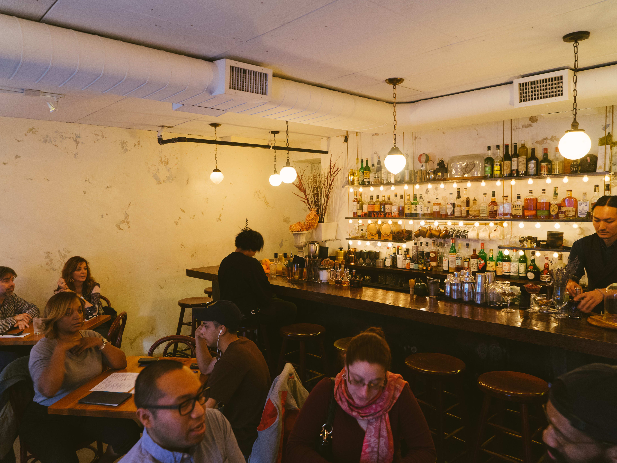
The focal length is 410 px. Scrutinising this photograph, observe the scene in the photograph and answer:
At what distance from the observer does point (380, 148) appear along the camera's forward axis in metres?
5.89

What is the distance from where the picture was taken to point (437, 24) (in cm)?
258

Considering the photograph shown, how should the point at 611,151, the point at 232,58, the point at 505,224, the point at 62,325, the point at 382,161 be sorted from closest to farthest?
the point at 62,325 → the point at 232,58 → the point at 611,151 → the point at 505,224 → the point at 382,161

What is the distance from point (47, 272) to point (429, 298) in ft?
14.0

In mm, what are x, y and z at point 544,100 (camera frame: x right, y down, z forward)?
(1990, -1108, 3477)

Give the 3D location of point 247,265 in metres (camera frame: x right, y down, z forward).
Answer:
(-0.57, 0.31, 3.84)

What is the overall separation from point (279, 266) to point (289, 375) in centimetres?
295

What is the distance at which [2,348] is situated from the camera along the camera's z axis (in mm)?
3652

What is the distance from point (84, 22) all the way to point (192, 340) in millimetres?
2202

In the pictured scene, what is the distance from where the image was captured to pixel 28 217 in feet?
15.3

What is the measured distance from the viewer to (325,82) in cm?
379

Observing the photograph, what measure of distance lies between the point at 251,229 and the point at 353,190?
1.84 meters

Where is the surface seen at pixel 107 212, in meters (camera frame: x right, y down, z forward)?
(-2.56, -0.24, 5.27)

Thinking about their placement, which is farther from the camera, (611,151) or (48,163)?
(48,163)

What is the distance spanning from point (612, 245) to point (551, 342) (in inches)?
45.0

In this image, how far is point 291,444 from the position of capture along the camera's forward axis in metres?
1.75

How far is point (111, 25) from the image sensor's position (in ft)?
8.28

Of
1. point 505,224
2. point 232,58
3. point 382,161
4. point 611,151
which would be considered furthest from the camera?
point 382,161

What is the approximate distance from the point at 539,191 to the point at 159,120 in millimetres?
4462

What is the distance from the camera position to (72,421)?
2.52m

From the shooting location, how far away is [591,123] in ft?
13.6

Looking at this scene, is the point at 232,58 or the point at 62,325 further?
the point at 232,58
